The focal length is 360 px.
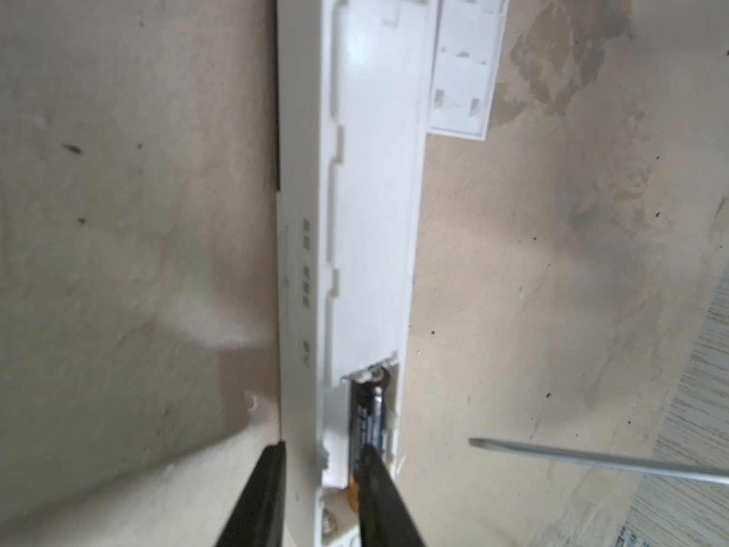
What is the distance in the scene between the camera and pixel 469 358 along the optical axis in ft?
0.558

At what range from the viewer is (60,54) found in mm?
55

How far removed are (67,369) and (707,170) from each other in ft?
1.431

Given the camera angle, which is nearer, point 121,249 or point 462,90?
point 121,249

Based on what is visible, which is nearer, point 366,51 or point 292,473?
point 366,51

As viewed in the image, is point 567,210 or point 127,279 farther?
point 567,210

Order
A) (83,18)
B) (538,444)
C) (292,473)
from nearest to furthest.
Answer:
(83,18) < (292,473) < (538,444)

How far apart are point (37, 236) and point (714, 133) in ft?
1.401

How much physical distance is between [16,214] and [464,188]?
0.125 meters

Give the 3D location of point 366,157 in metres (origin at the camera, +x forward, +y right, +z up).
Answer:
(0.071, 0.000, 0.021)

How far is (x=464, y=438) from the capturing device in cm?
18.9

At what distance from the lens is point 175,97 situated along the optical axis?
68 mm

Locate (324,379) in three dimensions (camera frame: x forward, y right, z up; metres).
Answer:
(0.083, -0.010, -0.022)

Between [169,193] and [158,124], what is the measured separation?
1.3 centimetres

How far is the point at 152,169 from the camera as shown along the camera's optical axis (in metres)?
0.069

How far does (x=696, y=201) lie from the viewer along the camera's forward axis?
1.098 feet

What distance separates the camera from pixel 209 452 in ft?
0.316

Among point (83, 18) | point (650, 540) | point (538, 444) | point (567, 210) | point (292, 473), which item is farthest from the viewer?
point (650, 540)

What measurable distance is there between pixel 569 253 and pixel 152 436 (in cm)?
20.5

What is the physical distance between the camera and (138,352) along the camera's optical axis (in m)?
0.077

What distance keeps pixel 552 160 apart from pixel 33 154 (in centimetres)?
18.1

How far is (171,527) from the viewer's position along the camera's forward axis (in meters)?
0.095

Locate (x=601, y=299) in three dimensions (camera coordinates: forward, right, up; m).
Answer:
(0.255, 0.149, -0.015)
